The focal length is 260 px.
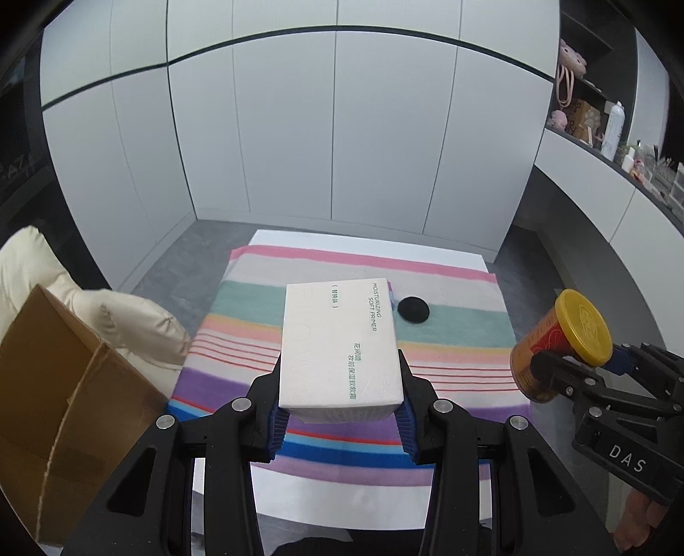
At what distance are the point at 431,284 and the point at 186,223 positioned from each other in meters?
1.514

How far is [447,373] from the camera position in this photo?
36.2cm

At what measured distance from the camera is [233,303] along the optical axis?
0.439 metres

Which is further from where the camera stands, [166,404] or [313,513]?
[166,404]

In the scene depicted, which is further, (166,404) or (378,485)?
(166,404)

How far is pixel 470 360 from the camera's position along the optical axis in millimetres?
377

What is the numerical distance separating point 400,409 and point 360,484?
10.19 inches

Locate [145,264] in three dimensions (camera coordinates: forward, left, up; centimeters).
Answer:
(112.8, 104.6, 13.4)

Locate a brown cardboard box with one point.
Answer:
(64, 385)

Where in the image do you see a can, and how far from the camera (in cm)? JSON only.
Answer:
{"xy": [538, 344], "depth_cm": 13.1}

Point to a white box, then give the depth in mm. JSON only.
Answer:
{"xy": [337, 347], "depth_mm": 92}

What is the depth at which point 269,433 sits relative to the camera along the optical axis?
0.068 metres

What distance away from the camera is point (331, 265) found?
51.7 cm

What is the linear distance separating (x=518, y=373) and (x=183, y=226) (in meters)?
1.701

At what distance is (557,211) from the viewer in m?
1.303

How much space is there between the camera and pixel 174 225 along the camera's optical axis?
4.247 feet

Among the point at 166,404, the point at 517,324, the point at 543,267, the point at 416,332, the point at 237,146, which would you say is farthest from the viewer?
the point at 543,267

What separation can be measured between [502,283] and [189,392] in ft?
4.532

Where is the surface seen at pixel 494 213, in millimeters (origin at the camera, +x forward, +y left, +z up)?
(1078, -752, 366)

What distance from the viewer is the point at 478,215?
1110mm

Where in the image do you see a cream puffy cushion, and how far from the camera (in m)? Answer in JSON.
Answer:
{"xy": [141, 324], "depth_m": 0.340}
